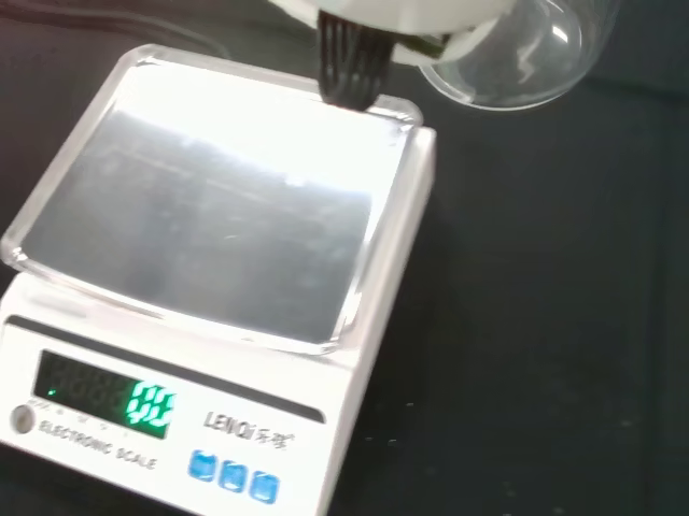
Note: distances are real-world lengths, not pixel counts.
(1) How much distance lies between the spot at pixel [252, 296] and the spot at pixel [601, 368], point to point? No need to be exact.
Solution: roughly 8 in
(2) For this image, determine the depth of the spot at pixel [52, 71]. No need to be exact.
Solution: 20 in or so.
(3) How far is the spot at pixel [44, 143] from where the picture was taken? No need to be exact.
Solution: Depth: 19 in.
